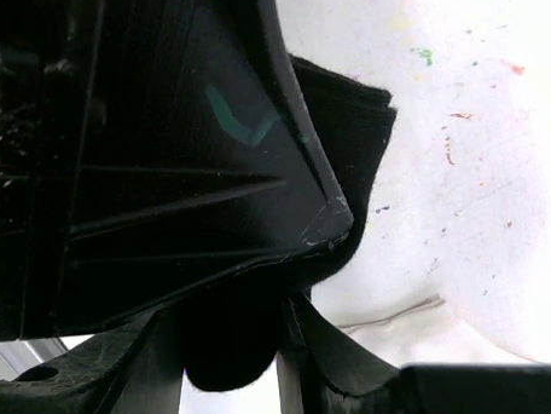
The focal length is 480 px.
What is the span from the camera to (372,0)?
0.186m

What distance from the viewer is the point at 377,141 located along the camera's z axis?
0.117m

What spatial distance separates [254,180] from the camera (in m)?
0.089

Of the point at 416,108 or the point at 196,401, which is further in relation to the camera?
the point at 196,401

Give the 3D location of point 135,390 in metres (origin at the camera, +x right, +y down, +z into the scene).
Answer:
(-0.019, 0.025, 0.062)

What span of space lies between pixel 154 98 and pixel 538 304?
25.4 centimetres

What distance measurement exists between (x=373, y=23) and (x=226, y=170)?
0.436 ft

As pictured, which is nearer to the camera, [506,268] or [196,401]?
[506,268]

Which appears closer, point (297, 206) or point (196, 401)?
point (297, 206)

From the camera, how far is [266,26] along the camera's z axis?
67mm

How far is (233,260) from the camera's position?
10.0 centimetres

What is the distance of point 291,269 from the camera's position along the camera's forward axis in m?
0.122

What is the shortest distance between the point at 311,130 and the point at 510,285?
204 millimetres

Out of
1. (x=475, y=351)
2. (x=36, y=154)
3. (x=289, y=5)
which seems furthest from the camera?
(x=475, y=351)

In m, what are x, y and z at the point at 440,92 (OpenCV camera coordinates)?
(0.068, -0.047, 0.203)

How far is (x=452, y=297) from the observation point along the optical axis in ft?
0.820

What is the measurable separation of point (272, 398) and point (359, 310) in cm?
19.0

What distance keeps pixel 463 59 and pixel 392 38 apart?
31 millimetres

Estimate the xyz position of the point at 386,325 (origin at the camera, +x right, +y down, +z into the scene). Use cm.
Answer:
(5.8, 6.2, 25.2)

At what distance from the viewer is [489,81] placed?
0.666ft

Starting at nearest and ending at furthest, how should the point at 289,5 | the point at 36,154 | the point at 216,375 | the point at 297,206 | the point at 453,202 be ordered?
the point at 36,154, the point at 297,206, the point at 216,375, the point at 289,5, the point at 453,202

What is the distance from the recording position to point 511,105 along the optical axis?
0.683 feet
